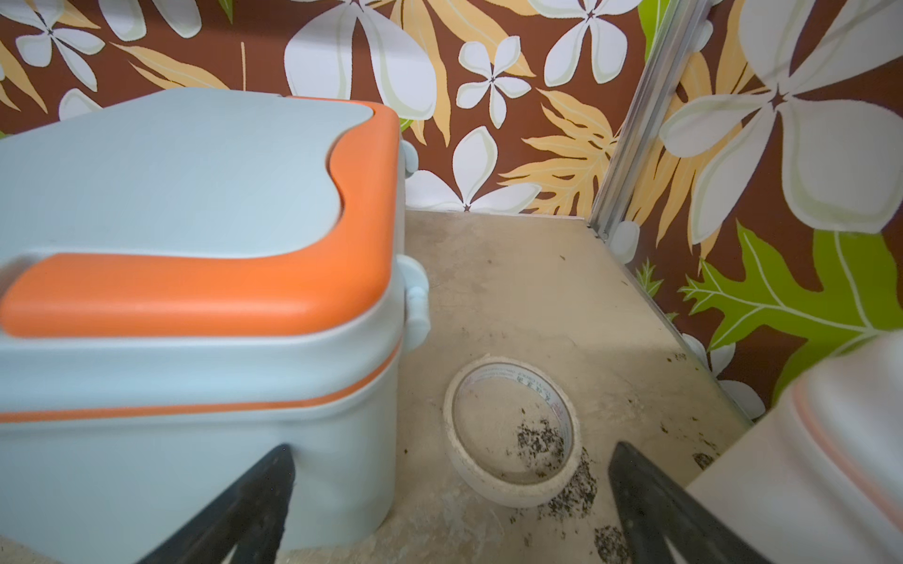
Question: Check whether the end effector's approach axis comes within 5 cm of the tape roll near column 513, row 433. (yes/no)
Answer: No.

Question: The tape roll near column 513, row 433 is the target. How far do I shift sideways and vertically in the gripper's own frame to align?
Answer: Right: 4.3 cm, then down: 9.4 cm.

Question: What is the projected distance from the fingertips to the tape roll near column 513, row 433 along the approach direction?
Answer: About 8.7 cm.

